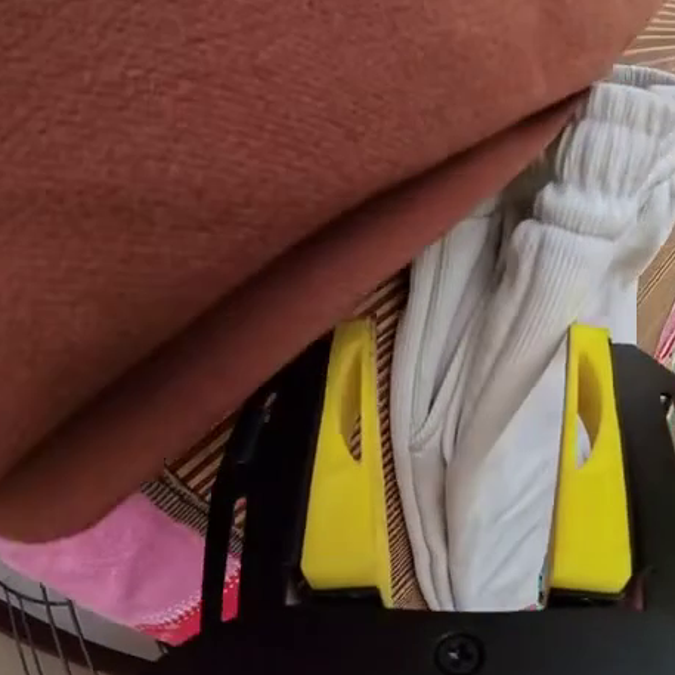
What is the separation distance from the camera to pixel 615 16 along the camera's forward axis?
84 mm

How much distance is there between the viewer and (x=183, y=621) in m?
0.208

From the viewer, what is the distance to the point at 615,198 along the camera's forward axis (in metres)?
0.115

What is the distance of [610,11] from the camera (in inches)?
3.24

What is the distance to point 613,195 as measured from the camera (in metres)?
0.115

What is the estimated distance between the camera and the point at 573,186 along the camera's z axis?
122 mm

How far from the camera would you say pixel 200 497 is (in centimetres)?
18.5

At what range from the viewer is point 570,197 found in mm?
122
